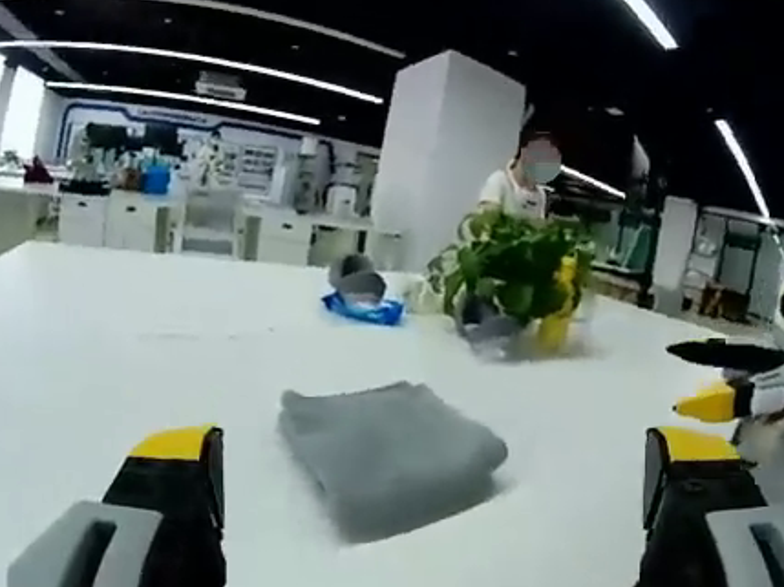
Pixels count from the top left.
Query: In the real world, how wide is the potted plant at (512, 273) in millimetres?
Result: 367mm
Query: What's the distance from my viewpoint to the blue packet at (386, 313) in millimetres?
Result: 799mm
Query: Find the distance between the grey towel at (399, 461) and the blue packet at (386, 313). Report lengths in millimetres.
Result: 509mm
